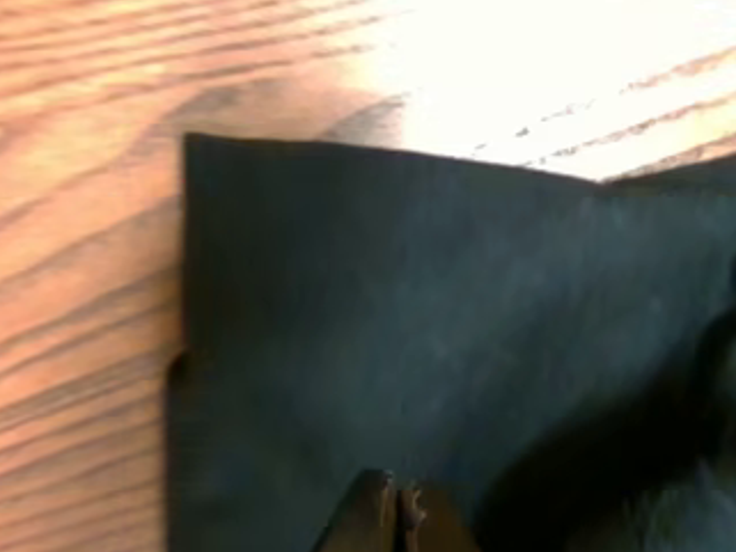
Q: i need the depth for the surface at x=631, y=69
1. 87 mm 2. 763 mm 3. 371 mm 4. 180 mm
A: 4
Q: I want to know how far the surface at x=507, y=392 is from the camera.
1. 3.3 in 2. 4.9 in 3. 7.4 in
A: 3
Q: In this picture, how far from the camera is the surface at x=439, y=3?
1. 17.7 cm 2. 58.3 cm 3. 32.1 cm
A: 1
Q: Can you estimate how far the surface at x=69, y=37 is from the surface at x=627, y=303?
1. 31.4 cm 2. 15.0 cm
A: 2
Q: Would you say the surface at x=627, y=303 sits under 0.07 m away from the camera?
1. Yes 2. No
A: 2
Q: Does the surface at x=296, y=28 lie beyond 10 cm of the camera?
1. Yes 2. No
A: 1
